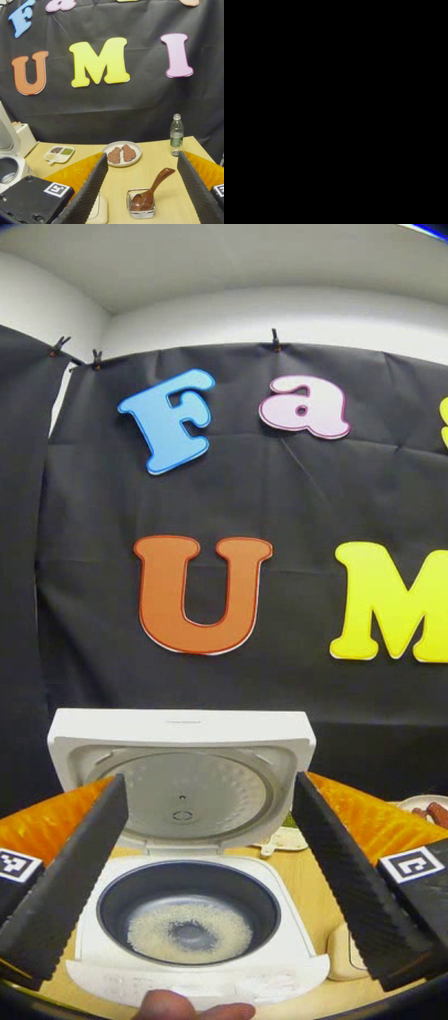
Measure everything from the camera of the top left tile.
Which one's nearer, the spot at column 163, row 191 or the spot at column 151, row 84? the spot at column 163, row 191
Relative to the camera, is the spot at column 19, row 97 nearer than the spot at column 112, row 161? no
What distance is there between the spot at column 163, row 191 and the spot at column 19, row 97 (mm)? Roughly is fine. 1044 mm
From the camera, how far is the spot at column 133, row 68 (mm)? Roughly is fine. 769 mm
Distance of the spot at column 208, row 123 from camera < 320 mm? no
is the spot at column 29, row 69 further away than 1200 mm from cam no
Give me the direct distance from the spot at column 29, row 69 to the spot at column 112, row 161. Answer in mm. Roughly is fine. 833 mm
